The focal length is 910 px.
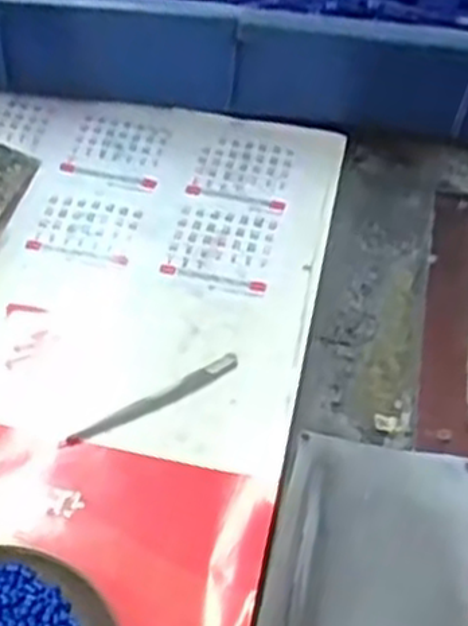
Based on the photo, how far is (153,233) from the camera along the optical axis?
567 millimetres

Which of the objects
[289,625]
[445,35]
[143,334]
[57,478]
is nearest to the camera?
[289,625]

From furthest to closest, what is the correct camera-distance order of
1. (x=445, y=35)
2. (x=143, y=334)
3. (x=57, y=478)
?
(x=445, y=35), (x=143, y=334), (x=57, y=478)

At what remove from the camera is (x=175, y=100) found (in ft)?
2.101

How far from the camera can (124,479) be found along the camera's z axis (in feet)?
1.454

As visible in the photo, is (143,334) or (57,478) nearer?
(57,478)

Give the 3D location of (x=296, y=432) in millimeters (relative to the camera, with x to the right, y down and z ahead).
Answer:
(32, 61, 465)

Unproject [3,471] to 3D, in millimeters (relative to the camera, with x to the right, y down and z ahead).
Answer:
(-115, 78, 440)

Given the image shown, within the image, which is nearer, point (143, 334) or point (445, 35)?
point (143, 334)

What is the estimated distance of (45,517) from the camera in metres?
0.426

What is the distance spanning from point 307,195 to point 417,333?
0.406 feet

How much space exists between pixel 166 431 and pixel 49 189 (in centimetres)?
20.1

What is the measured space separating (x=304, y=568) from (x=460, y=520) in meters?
0.086

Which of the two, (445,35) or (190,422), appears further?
(445,35)

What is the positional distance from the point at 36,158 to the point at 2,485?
245 millimetres

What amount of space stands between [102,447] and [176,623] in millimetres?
103

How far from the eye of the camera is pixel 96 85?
2.088 ft

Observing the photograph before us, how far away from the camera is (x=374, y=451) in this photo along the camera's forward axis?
0.458m

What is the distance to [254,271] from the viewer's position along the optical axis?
0.551m

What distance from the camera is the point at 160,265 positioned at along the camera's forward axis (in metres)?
0.549

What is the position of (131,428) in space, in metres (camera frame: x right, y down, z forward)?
(-0.053, 0.059, 0.464)

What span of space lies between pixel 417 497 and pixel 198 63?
1.032 feet

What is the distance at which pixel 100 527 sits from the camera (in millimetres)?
423
